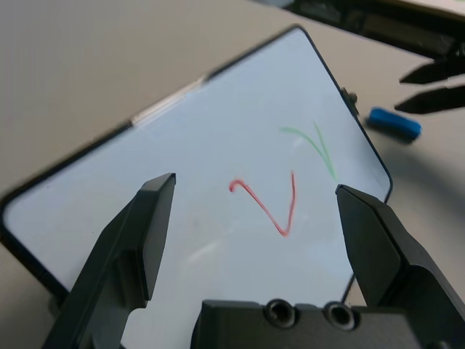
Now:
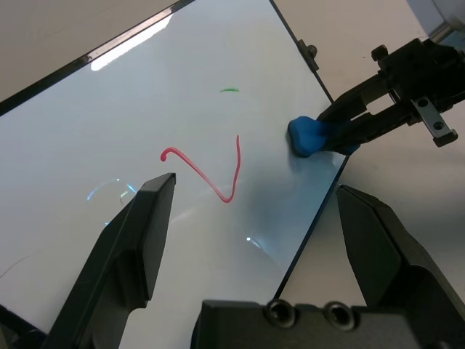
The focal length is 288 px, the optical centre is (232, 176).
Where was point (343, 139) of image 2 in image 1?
moved
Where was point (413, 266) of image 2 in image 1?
on the gripper
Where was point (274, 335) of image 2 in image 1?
on the gripper
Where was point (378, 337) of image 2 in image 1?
on the gripper
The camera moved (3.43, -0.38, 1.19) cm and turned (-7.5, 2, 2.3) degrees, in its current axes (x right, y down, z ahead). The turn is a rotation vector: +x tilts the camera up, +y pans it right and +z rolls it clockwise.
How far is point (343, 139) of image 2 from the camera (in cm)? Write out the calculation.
Same point in image 1: it moved, so can't triangulate
Depth ≈ 25.5 cm
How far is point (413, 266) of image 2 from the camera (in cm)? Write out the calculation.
Same point in image 1: it moves with the camera, so can't triangulate
Depth ≈ 7.7 cm
